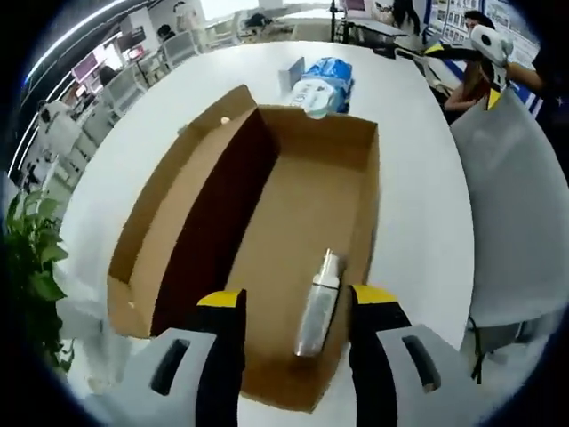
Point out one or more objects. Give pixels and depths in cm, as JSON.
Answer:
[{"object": "white table", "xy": [417, 222], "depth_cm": 22.2}, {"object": "spray bottle", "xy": [318, 302], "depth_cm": 16.5}, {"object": "box", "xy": [292, 222], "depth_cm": 23.4}]

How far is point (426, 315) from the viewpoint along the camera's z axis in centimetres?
16.6

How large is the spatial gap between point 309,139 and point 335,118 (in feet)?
0.170

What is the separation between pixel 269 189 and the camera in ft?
0.850

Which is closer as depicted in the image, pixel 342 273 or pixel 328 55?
pixel 342 273

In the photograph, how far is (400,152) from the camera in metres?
0.277

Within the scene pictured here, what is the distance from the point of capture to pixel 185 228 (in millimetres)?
149

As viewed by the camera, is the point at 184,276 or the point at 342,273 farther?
the point at 342,273

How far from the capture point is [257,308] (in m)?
0.191

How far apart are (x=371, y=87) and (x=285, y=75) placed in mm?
218

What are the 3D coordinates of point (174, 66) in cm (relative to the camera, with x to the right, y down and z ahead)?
(-168.5, -200.3, 172.3)

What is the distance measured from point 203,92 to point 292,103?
361 millimetres

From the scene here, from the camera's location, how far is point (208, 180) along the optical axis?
6.65 inches

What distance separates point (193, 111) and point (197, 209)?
367 mm

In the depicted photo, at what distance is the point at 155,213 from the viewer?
0.782ft

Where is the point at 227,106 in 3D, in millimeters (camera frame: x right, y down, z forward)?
(-94, -144, 232)

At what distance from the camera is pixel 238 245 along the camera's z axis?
0.226 meters

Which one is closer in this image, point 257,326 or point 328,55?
point 257,326
